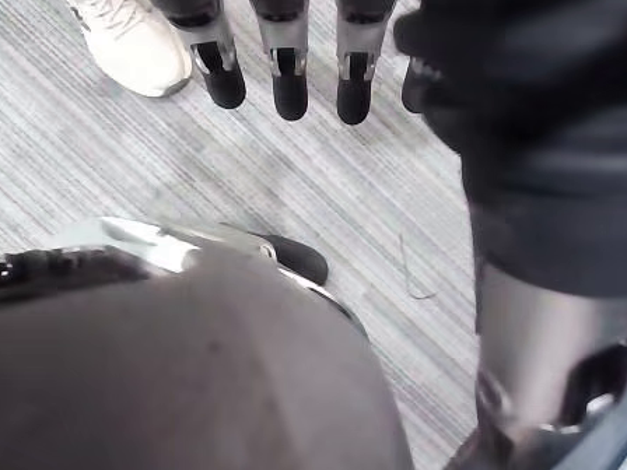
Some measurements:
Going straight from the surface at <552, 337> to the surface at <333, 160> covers 56.6 cm.
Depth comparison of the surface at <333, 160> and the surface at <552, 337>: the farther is the surface at <333, 160>.
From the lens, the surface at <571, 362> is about 8.5 cm away.
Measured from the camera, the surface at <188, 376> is 10.4 cm away.
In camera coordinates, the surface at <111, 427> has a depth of 8.9 cm.
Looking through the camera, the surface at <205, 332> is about 11.7 cm away.
